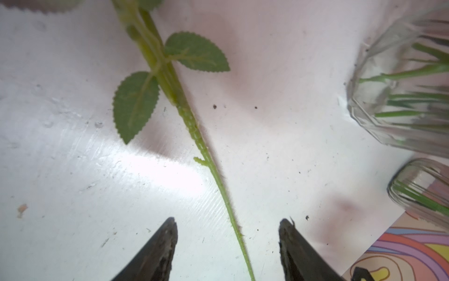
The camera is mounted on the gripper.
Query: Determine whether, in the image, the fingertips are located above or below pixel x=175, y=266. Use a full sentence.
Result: In the image, the fingertips are above pixel x=175, y=266.
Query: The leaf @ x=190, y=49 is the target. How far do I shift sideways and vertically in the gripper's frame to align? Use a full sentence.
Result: The in-plane displacement from the gripper axis to the leaf @ x=190, y=49 amounts to 2.0 centimeters to the left and 9.0 centimeters up.
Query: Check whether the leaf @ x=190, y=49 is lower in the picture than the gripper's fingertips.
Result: No.
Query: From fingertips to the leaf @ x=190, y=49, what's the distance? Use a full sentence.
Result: The distance separating the leaf @ x=190, y=49 from the fingertips is 10.1 centimeters.
